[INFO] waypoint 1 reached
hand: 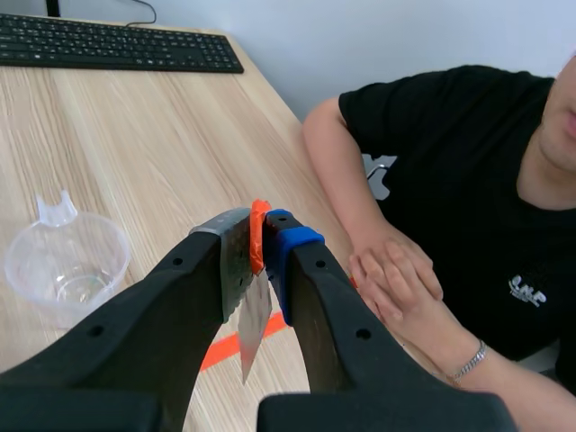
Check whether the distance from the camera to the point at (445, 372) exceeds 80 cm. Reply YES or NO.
NO
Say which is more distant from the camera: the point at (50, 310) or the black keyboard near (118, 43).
The black keyboard near (118, 43)
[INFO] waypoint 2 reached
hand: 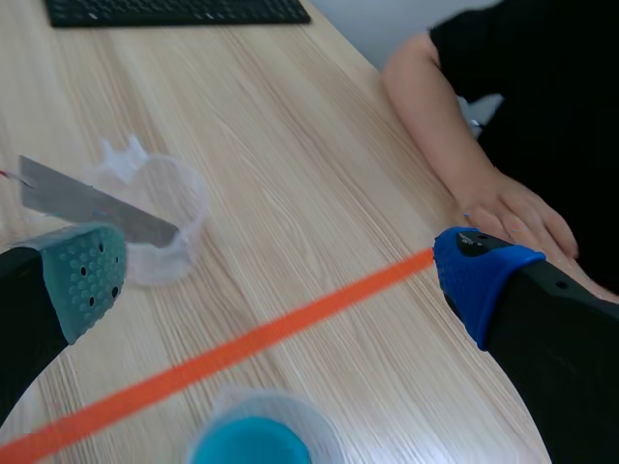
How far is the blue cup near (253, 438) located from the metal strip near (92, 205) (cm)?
20.4 cm
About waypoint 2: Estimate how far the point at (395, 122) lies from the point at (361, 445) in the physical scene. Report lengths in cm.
44.2 cm
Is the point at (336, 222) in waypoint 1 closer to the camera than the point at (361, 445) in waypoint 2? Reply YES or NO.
NO
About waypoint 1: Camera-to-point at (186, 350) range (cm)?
8.8 cm
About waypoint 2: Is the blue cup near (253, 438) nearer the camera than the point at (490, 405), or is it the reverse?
The blue cup near (253, 438)
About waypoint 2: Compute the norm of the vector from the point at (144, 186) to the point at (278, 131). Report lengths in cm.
21.6 cm
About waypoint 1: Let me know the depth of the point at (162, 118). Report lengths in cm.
56.9 cm
